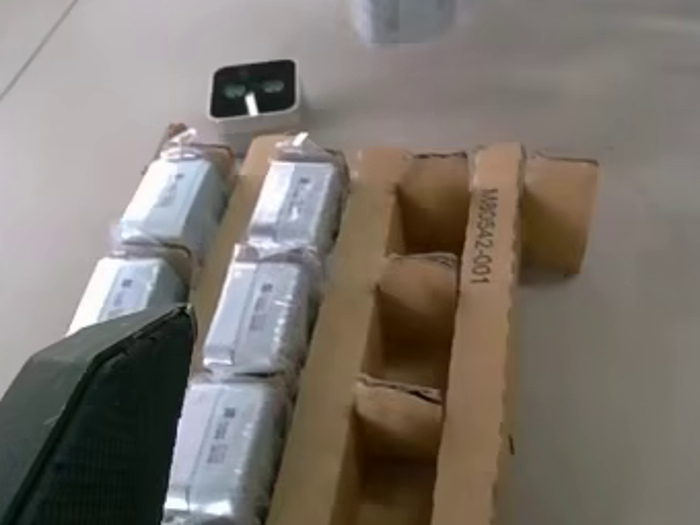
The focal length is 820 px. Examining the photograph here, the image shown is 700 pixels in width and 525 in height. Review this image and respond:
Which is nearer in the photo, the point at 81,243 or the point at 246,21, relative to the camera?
the point at 81,243

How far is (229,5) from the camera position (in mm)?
434

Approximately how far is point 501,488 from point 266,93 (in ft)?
0.719

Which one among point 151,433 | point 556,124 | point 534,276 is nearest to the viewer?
point 151,433

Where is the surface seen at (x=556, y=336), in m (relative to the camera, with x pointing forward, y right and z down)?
(0.271, 0.070, 0.025)

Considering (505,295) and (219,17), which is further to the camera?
(219,17)

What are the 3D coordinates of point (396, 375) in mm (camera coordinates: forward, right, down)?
(263, 15, 37)

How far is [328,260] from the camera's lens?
0.891ft

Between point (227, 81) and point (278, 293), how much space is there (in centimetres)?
15.9

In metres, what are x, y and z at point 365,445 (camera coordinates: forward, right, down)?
(0.246, 0.005, 0.056)

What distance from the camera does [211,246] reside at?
0.948 ft

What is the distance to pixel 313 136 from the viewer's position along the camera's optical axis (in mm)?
356

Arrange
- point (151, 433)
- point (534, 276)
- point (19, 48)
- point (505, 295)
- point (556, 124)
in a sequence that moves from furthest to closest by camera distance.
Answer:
point (19, 48), point (556, 124), point (534, 276), point (505, 295), point (151, 433)

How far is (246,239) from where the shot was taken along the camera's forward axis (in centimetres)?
26.8

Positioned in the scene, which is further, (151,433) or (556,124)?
(556,124)

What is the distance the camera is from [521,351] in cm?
26.9

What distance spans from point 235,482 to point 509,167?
0.456 ft

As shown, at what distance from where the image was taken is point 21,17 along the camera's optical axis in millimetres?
441

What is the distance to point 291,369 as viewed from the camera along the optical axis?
242mm

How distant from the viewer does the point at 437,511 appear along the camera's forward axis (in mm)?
204

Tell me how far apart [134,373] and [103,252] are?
0.808 feet

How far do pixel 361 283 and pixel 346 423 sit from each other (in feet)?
0.165

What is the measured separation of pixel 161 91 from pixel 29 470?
0.341 metres
